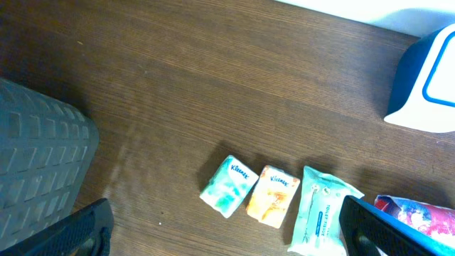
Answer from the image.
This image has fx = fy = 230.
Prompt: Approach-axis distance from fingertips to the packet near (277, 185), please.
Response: I'd say 188 millimetres.

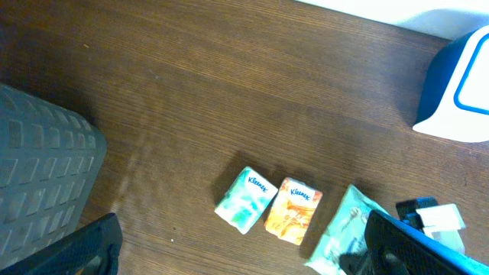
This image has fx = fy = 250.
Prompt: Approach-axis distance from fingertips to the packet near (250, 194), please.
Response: I'd say 192 millimetres.

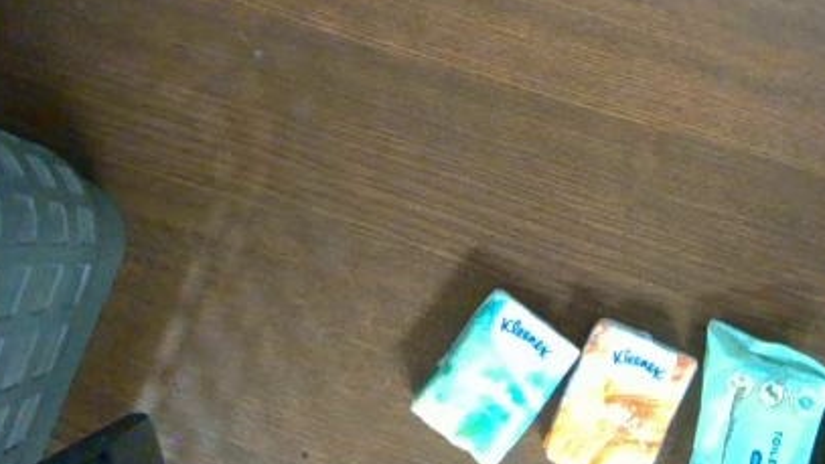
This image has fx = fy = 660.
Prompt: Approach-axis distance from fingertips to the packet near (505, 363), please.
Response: I'd say 191 millimetres.

